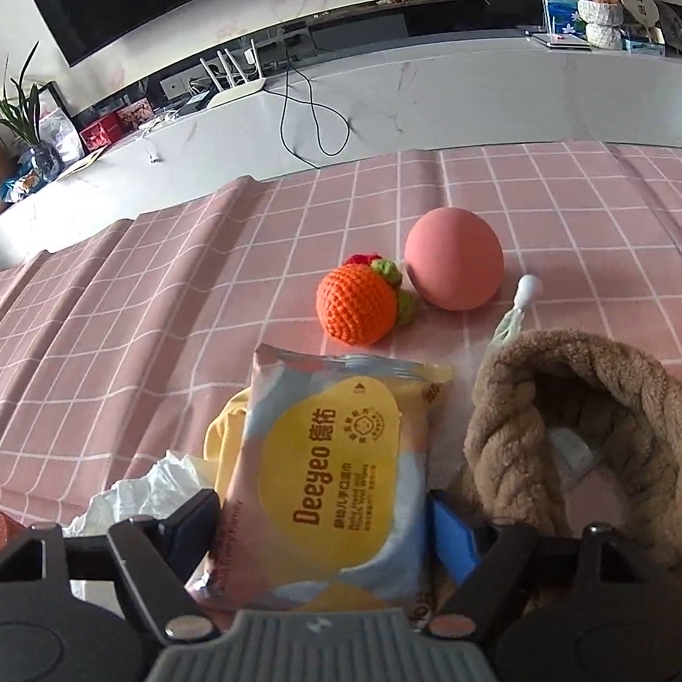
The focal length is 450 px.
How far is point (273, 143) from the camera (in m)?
1.265
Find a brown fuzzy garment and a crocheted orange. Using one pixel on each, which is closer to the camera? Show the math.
Brown fuzzy garment: at (659, 438), depth ≈ 12.6 cm
Crocheted orange: at (357, 306), depth ≈ 21.5 cm
Depths: 12.6 < 21.5
Closer to the camera: brown fuzzy garment
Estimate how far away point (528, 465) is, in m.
0.117
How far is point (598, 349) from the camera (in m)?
0.136
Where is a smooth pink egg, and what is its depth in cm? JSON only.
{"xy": [453, 250], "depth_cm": 20.3}
